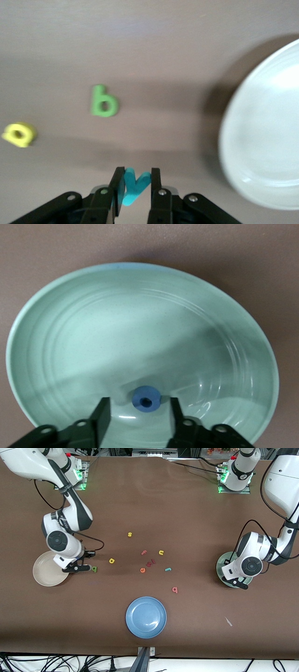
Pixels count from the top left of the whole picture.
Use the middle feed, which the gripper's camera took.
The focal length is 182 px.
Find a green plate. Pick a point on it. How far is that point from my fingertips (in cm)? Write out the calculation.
Where the fingertips would meet: at (139, 406), depth ≈ 16.4 cm
Green plate: at (70, 340), depth ≈ 14.1 cm
Forward = object depth - fingertip depth = 14.1 - 16.4 = -2.3 cm
Right of the fingertips ≈ -5.2 cm
Down from the fingertips ≈ -6.0 cm
Distance = sqrt(forward^2 + right^2 + down^2) = sqrt((-2.3)^2 + (-5.2)^2 + (-6.0)^2) = 8.3 cm
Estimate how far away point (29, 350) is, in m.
0.133
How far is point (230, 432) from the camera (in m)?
0.103
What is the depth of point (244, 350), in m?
0.120
